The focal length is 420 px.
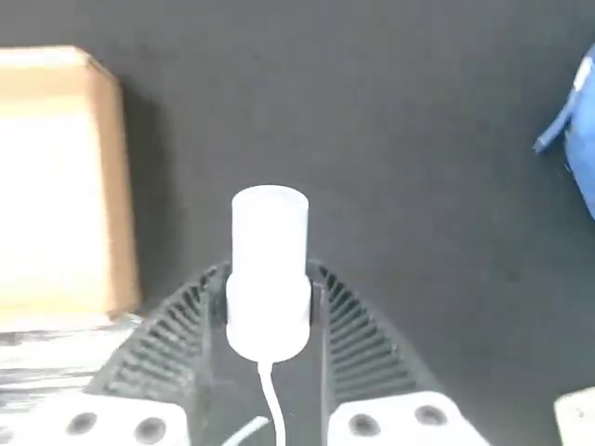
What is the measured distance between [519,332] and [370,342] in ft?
0.78

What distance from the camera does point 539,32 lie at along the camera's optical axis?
0.935 ft

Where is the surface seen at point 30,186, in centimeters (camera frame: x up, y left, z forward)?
(2.1, 17.5, 28.4)

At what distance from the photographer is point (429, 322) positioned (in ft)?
0.94

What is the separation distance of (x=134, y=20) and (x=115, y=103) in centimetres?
5.8

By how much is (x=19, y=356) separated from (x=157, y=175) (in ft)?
0.51

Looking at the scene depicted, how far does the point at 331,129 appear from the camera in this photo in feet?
0.94

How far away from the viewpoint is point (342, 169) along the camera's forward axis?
287 millimetres

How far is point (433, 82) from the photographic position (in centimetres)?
28.6

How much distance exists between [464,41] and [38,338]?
1.153ft

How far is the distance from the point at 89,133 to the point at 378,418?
0.24 metres

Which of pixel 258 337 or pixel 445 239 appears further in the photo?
pixel 445 239

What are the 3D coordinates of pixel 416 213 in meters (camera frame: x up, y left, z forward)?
(0.003, -0.084, 0.287)

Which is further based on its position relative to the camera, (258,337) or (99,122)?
(99,122)

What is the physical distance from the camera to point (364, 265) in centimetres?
28.7

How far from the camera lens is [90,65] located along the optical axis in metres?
0.25

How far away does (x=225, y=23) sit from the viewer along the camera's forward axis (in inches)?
11.24

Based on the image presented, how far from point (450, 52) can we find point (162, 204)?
220 millimetres

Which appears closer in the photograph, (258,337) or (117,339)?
(258,337)

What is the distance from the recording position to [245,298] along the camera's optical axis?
11.7 centimetres

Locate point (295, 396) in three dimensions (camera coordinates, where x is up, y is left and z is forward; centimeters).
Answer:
(-12.1, -0.2, 28.7)
